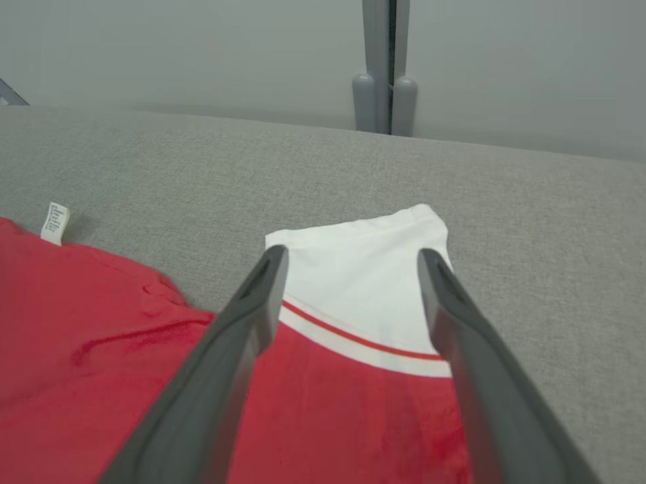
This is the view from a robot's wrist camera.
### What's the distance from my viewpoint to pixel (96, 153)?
0.347 m.

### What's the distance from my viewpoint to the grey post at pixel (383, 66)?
0.511 m.

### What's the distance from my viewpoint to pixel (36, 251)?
0.279 m.

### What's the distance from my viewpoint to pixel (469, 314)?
0.076 m.

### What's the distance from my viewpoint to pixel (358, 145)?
0.303 m.

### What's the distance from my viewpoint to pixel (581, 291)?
0.200 m.

